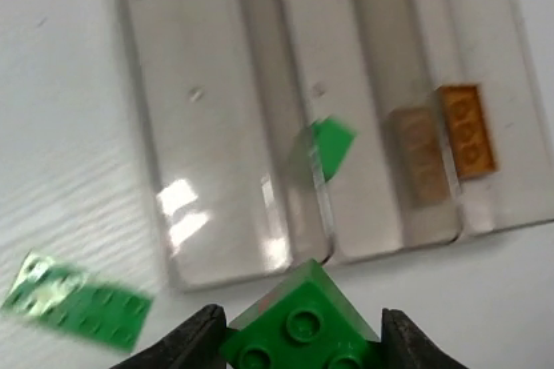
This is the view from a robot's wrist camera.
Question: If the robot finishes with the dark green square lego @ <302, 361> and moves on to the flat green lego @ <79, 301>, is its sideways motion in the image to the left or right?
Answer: left

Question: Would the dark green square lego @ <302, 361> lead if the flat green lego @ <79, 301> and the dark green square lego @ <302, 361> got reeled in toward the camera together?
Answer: yes

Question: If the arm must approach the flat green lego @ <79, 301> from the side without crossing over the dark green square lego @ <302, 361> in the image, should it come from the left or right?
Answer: left

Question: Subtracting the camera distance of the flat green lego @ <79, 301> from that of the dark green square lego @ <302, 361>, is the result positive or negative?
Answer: negative

